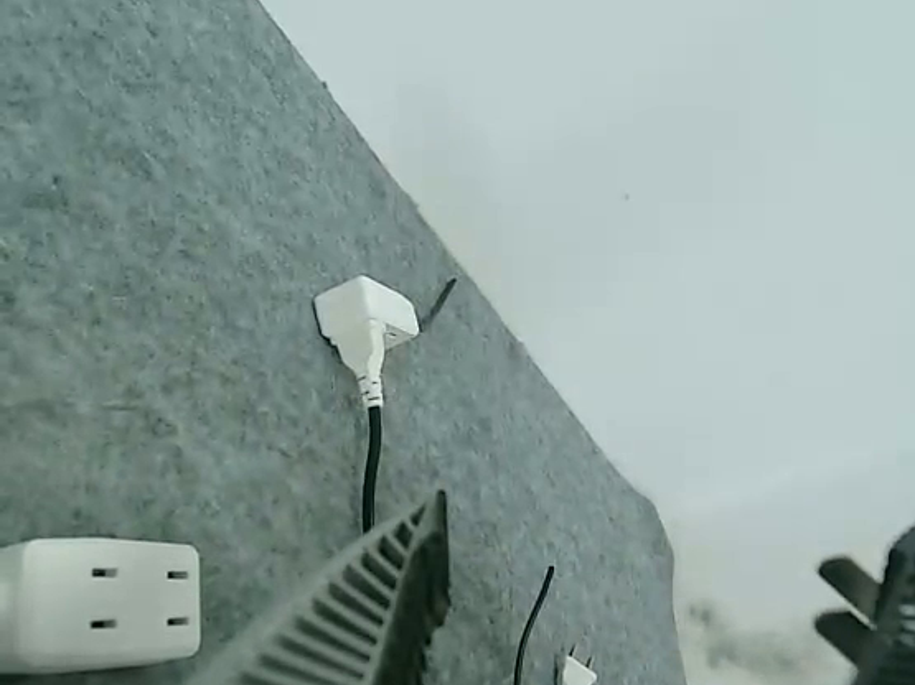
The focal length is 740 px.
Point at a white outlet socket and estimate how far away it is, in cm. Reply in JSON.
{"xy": [99, 603], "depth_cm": 17.5}
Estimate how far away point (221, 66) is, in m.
0.34
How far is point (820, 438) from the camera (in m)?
0.71
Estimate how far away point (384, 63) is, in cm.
42.0
